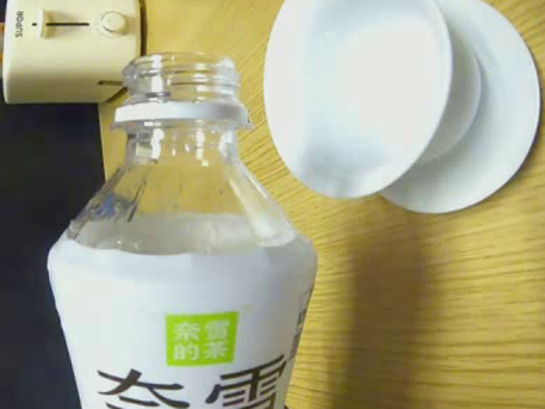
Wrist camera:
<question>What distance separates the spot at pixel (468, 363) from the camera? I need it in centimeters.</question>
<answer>About 16.6 cm.</answer>
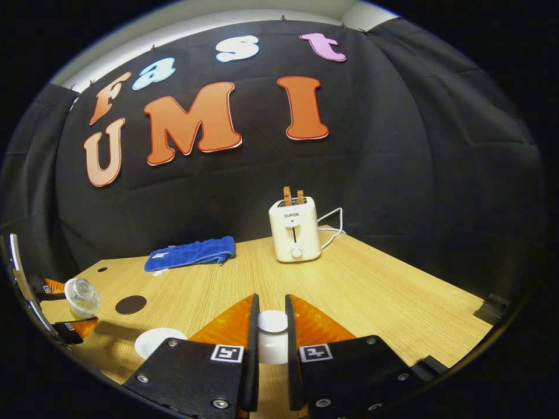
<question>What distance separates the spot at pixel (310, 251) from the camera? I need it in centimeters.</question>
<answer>About 43.1 cm.</answer>
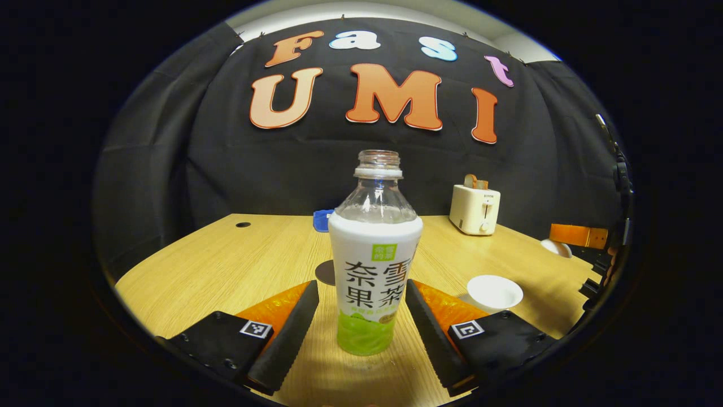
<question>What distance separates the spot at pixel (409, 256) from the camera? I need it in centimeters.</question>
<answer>About 10.0 cm.</answer>
